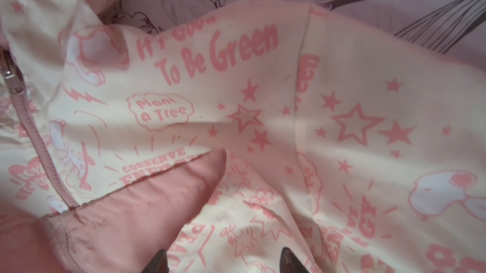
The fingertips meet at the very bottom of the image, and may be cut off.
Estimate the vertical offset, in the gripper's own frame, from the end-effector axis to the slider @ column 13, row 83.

2.6 in up.

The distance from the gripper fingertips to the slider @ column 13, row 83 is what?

8.3 in.

